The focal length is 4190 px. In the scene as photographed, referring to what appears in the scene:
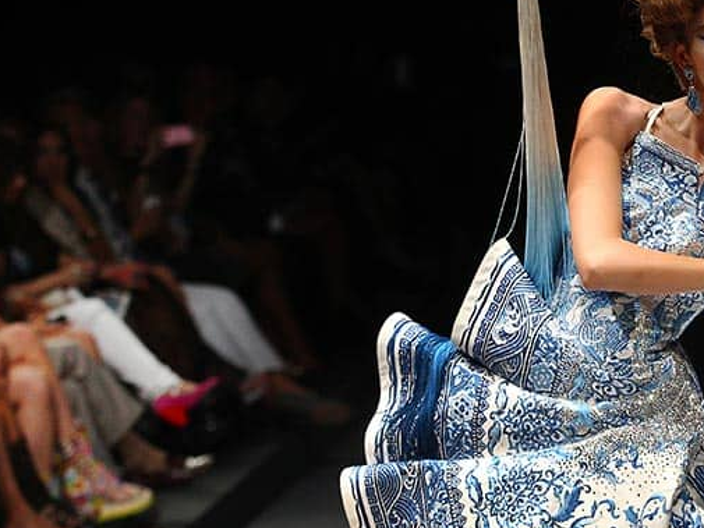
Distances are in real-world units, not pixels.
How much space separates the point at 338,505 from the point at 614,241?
594cm

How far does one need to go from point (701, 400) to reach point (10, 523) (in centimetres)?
350

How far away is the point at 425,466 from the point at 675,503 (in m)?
0.40

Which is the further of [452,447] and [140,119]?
[140,119]

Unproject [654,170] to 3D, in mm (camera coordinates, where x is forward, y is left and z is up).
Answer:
(6508, -471, 145)

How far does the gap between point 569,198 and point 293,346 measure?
317 inches

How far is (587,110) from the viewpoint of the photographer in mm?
6541

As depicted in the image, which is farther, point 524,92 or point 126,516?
point 126,516

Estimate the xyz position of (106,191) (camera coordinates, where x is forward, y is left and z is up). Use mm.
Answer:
(12625, 738, 218)

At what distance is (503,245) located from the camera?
6742 mm

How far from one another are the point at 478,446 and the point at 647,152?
529mm

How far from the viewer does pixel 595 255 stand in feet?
20.4

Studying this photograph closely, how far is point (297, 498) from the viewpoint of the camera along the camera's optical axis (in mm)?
12501

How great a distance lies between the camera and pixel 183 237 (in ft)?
44.7

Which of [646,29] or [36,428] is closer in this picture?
[646,29]

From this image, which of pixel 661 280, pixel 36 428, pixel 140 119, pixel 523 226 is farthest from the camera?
pixel 140 119

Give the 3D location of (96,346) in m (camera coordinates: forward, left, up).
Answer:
(11.25, 0.68, -0.22)

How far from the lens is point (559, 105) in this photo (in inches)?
278

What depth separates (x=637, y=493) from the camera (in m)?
6.23

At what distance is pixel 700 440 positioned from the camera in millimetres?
6491

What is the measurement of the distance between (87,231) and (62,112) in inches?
18.9

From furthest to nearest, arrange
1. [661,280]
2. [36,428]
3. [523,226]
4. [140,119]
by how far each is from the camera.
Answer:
[140,119] → [36,428] → [523,226] → [661,280]

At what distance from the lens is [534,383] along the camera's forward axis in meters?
6.49
